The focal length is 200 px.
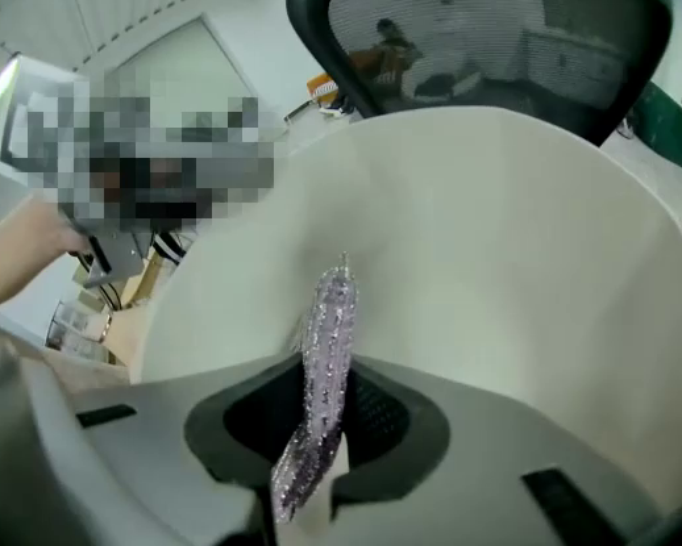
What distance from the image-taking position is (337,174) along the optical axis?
0.161 metres

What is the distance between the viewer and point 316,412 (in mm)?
81

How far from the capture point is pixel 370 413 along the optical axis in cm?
7.6

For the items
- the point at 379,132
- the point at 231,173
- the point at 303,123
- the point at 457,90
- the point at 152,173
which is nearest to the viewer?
the point at 152,173

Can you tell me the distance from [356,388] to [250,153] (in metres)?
0.158

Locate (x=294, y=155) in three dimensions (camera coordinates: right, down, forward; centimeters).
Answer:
(-3.8, -9.8, 14.6)

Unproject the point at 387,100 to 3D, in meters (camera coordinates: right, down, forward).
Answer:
(0.063, -0.215, 0.196)

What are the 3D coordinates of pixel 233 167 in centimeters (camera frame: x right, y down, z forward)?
(-7.1, -7.0, 11.1)

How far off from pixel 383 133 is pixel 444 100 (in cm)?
17.1

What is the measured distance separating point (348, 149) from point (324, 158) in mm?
22

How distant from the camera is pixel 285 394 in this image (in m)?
0.081

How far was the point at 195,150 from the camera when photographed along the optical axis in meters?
0.090

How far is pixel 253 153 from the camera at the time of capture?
12.0 centimetres

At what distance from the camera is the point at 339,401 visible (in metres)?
0.084

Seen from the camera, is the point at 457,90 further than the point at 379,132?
Yes

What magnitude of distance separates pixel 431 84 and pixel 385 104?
65 millimetres

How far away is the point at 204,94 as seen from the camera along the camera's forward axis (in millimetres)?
2119

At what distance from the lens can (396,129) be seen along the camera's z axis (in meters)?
0.130

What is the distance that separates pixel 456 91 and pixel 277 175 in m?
0.259

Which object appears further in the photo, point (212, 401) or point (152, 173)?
point (152, 173)

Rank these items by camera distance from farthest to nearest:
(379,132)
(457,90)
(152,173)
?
(457,90), (379,132), (152,173)

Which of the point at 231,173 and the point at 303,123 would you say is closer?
the point at 231,173

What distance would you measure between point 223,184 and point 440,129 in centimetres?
16.2
